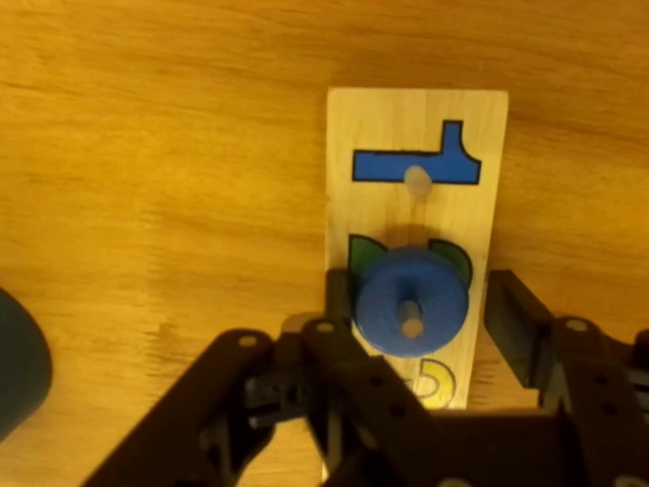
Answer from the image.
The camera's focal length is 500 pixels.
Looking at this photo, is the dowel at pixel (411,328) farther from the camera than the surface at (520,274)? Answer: No.
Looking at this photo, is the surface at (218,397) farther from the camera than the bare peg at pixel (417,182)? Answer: No.
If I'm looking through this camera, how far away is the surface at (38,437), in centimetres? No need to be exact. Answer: 21 centimetres.
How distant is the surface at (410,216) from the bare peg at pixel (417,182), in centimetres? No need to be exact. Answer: 1 centimetre.
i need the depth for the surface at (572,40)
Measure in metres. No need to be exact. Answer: 0.15 metres.
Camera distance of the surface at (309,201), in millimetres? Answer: 172 millimetres.
